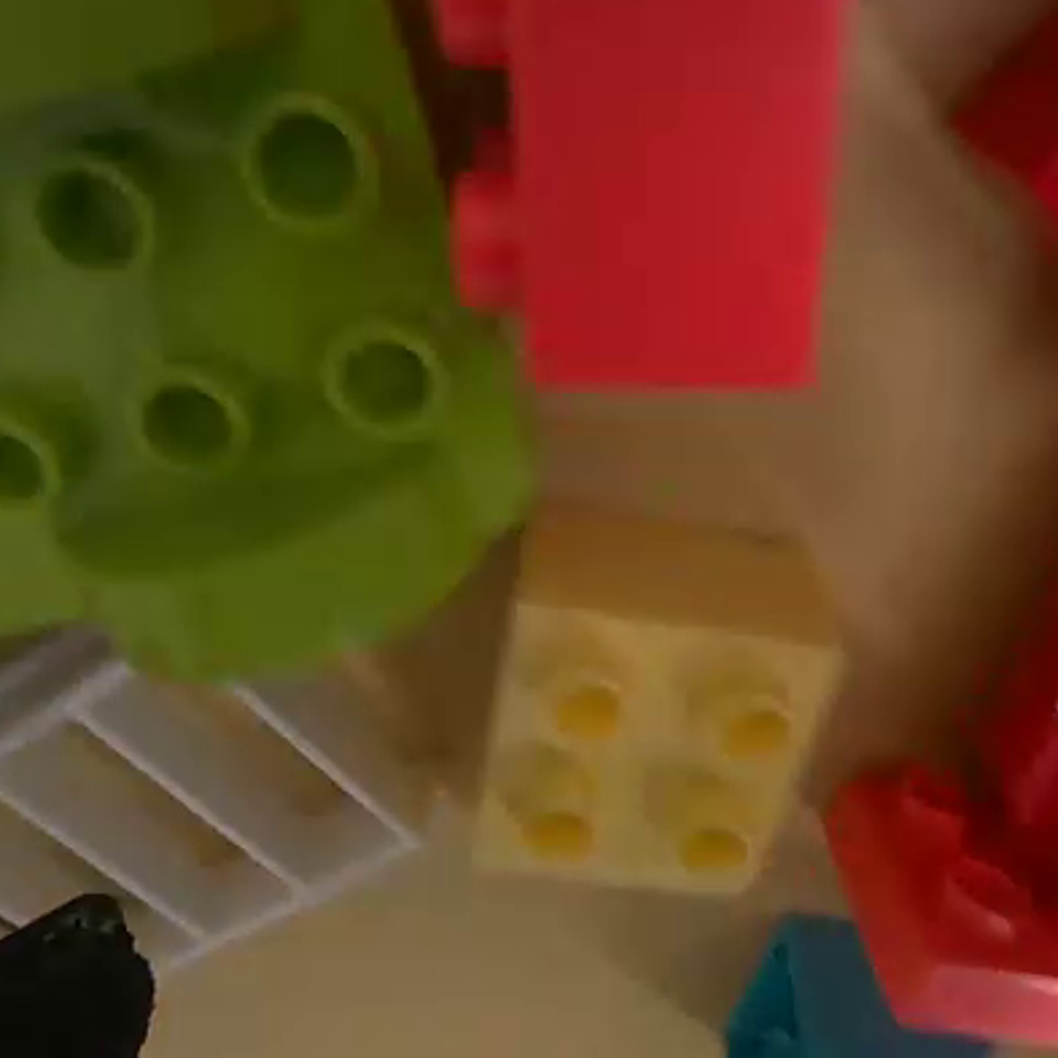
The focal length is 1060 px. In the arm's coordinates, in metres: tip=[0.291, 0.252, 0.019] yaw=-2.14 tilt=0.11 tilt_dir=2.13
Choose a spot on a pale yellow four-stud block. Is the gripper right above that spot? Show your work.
Pale yellow four-stud block: pixel (660, 698)
Where the gripper would land: (635, 815)
Gap right in the image ≈ 0.002 m
Gap up in the image ≈ 0.014 m
Image right, in the arm's axes = (cos(yaw), sin(yaw)) = (cos(-2.14), sin(-2.14)) = (-0.539, -0.842)
Image up, in the arm's axes = (-sin(yaw), cos(yaw)) = (0.842, -0.539)
Move = gap right × image right + gap up × image up = 0.002 × (-0.539, -0.842) + 0.014 × (0.842, -0.539) = (0.011, -0.009) m
Target = tip + move = (0.291, 0.252) + (0.011, -0.009) = (0.302, 0.243) m
Length of the move = √(0.011² + (-0.009)²) = 0.014 m
Lined up (within 0.02 m)? 0.014 < 0.02, so yes
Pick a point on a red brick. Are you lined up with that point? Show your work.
Red brick: pixel (671, 162)
Where the gripper would land: (635, 815)
Gap right in the image ≈ 0.003 m
Gap up in the image ≈ 0.066 m
Image right, in the arm's axes = (cos(yaw), sin(yaw)) = (cos(-2.14), sin(-2.14)) = (-0.539, -0.842)
Image up, in the arm's axes = (-sin(yaw), cos(yaw)) = (0.842, -0.539)
Move = gap right × image right + gap up × image up = 0.003 × (-0.539, -0.842) + 0.066 × (0.842, -0.539) = (0.054, -0.038) m
Target = tip + move = (0.291, 0.252) + (0.054, -0.038) = (0.345, 0.214) m
Length of the move = √(0.054² + (-0.038)²) = 0.066 m
Lined up (within 0.02 m)? 0.066 ≥ 0.02, so no
